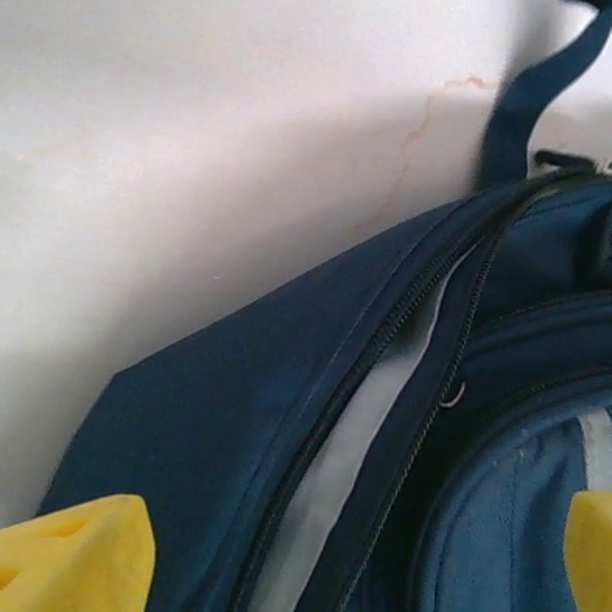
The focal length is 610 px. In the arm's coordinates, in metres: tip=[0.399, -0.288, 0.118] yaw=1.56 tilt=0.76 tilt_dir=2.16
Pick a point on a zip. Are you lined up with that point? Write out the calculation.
Zip: at (508, 212)
Going straight down, the gripper lands at: (253, 468)
Error right in the picture ~ 0.088 m
Error up in the picture ~ 0.054 m
Picture right, in the arm's axes = (cos(yaw), sin(yaw)) = (cos(1.56), sin(1.56)) = (0.011, 1.000)
Picture up, in the arm's axes = (-sin(yaw), cos(yaw)) = (-1.000, 0.011)
Move = error right * picture right + error up * picture up = 0.088 * (0.011, 1.000) + 0.054 * (-1.000, 0.011) = (-0.053, 0.089) m
Target = tip + move = (0.399, -0.288) + (-0.053, 0.089) = (0.346, -0.199) m
Distance to move = sqrt((-0.053)**2 + 0.089**2) = 0.104 m
Lined up (within 0.02 m)? 0.104 >= 0.02, so no
